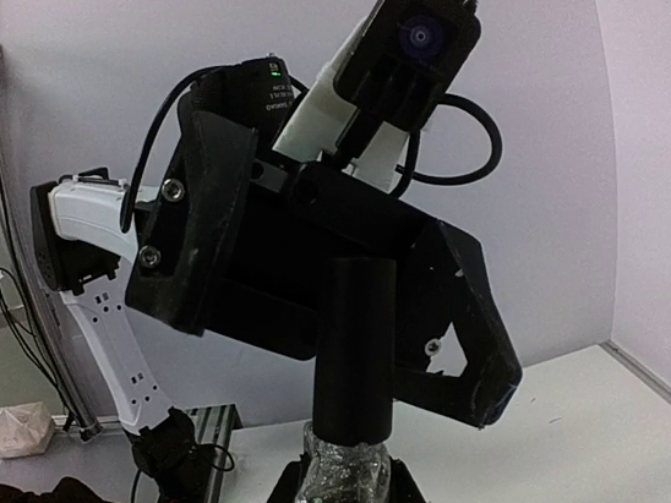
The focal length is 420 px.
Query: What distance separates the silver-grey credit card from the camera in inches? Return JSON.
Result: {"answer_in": null}
Query: From this vantage point, how far off is the tall black cap in inches? Return JSON.
Result: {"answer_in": 2.9}
Query: Along the optical axis, what's the offset from point (201,491) to point (69,368) in inches? Return JSON.
Result: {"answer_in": 5.5}
